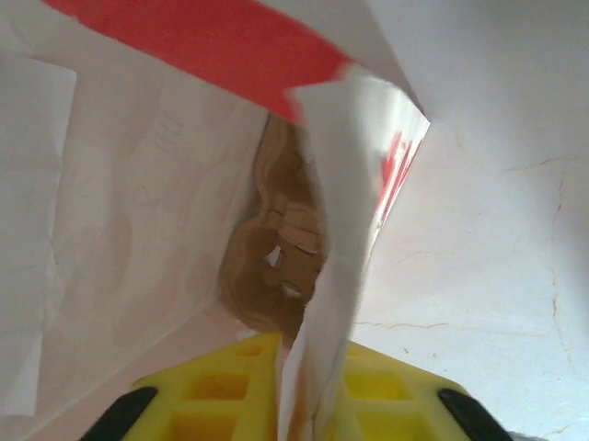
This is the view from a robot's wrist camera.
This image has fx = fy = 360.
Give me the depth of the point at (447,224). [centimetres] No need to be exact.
Looks like 29 cm.
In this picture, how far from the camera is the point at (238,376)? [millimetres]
About 71 mm from the camera.
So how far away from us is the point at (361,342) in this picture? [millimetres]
334 mm, roughly.
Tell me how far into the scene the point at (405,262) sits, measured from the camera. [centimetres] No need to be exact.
The camera is 30 cm from the point at (405,262).
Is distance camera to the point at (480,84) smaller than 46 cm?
Yes
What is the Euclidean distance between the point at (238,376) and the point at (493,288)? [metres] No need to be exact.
Straight line: 0.27 m.
